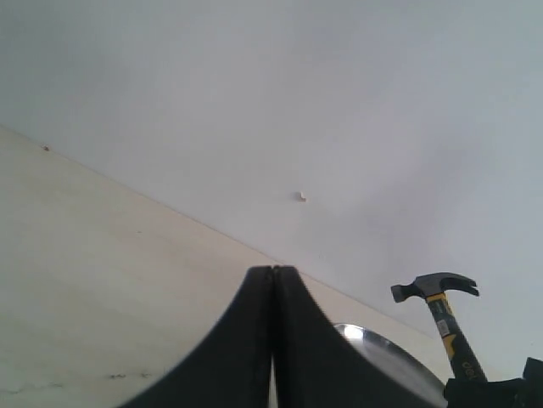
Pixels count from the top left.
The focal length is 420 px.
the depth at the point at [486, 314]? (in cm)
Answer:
Approx. 76.0 centimeters.
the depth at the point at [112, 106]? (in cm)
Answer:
Approx. 63.8 centimeters.
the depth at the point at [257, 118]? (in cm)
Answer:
Approx. 63.6 centimeters.
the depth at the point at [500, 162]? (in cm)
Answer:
Approx. 65.1 centimeters.
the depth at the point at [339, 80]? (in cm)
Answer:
Approx. 61.0 centimeters.
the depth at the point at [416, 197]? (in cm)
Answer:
Approx. 67.8 centimeters.
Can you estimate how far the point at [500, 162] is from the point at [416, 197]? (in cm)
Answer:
Approx. 13.4 centimeters.
